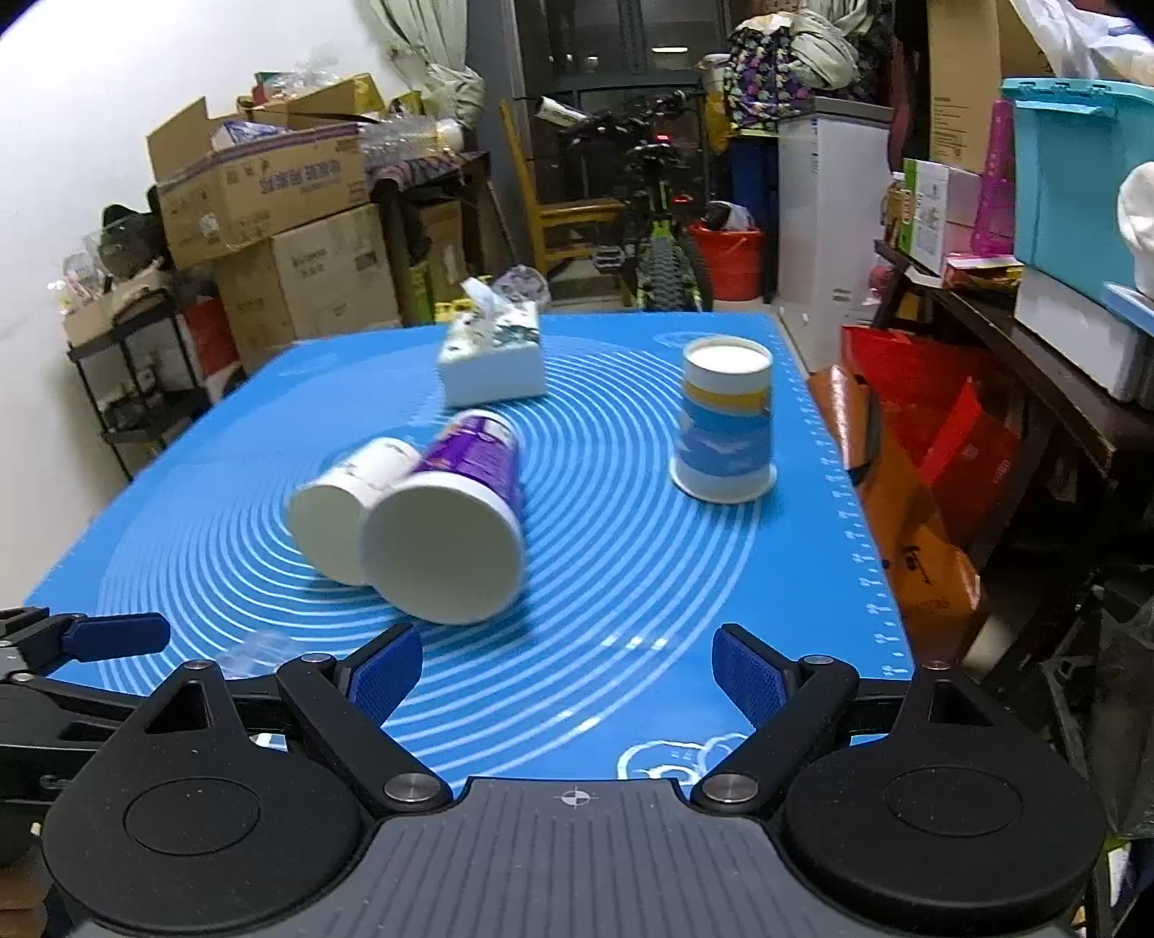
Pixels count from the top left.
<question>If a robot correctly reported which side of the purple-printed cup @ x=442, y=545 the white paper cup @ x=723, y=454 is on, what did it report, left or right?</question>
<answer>right</answer>
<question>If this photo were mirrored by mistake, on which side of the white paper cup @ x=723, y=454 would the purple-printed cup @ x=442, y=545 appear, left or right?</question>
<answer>right</answer>
